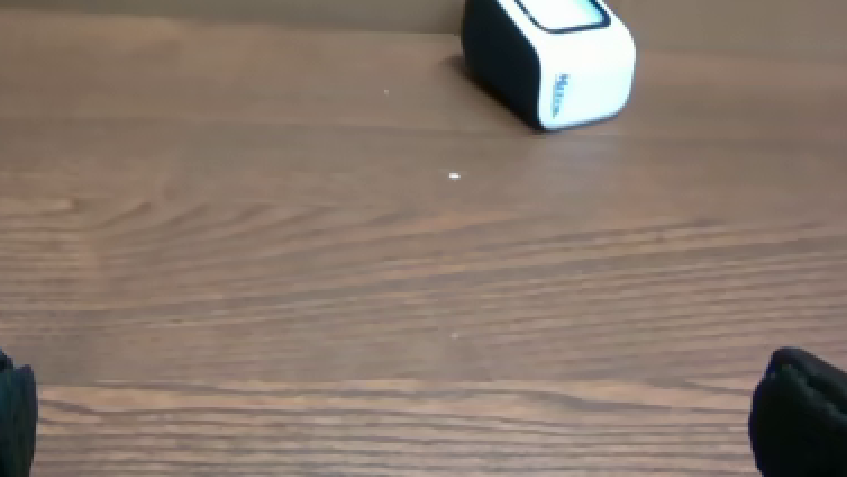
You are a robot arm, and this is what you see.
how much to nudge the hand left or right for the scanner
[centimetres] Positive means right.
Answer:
+11.9
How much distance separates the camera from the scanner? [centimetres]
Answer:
48.4
